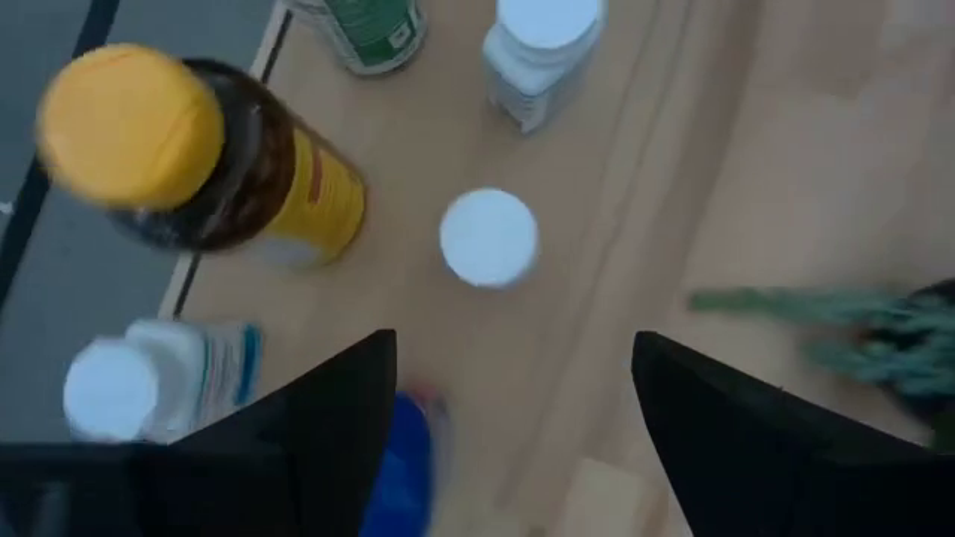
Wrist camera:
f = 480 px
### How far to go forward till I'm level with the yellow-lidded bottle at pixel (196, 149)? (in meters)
0.043 meters

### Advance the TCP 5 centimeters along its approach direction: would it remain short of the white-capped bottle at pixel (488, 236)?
yes

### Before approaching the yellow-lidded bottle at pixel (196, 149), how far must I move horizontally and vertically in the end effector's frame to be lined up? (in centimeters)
left 9.1 centimeters, then up 4.2 centimeters

